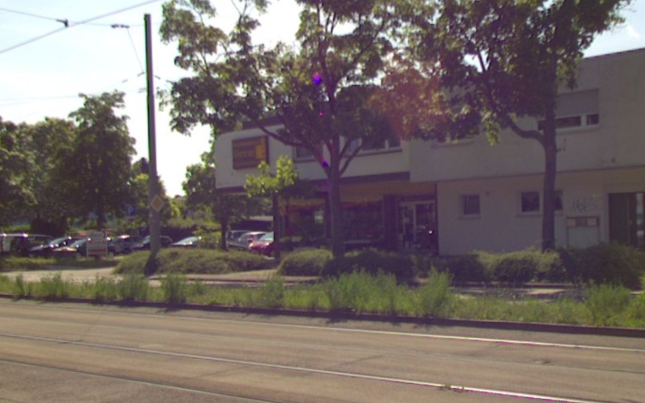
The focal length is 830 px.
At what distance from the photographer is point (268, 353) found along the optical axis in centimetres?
1036

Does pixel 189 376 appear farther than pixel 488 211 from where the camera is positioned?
No

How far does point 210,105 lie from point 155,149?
4.28 m

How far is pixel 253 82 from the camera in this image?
26587 millimetres

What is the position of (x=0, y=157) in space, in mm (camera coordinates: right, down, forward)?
(-17217, -2248, 44559)

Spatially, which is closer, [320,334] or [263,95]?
[320,334]

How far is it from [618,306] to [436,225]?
23.7 meters

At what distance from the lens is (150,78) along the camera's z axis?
34730 mm

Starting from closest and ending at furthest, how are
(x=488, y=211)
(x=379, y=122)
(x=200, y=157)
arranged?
(x=379, y=122) → (x=488, y=211) → (x=200, y=157)

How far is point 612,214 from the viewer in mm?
30752

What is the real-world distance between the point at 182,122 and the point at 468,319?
55.1 feet

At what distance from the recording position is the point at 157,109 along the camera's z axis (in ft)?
94.8

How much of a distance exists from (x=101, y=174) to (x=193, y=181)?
22426mm

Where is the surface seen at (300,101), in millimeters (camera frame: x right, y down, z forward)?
(-767, -3506, 30114)

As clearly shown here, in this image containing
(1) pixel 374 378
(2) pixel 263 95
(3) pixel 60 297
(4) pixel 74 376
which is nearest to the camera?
(1) pixel 374 378

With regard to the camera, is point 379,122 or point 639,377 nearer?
point 639,377

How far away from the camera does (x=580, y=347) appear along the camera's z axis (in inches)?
390

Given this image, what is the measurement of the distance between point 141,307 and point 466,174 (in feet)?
58.9

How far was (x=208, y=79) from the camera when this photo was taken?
28.6 meters

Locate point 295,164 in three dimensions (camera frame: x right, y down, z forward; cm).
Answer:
(-125, -166, 3850)

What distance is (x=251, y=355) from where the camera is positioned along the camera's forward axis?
10.3 m

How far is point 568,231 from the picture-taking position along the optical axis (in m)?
31.5

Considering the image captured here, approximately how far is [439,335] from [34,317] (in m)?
8.89
